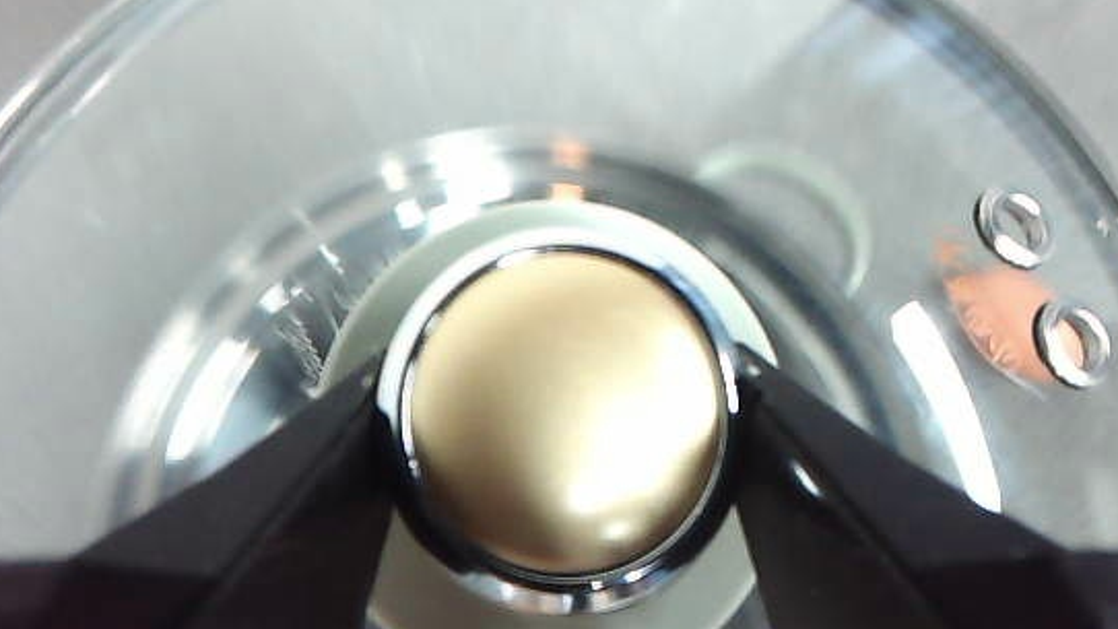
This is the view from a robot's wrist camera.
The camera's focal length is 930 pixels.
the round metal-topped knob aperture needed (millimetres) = 34
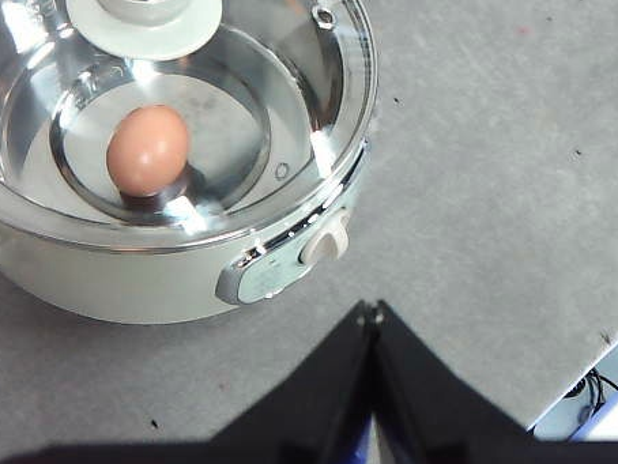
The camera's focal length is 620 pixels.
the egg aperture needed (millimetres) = 46
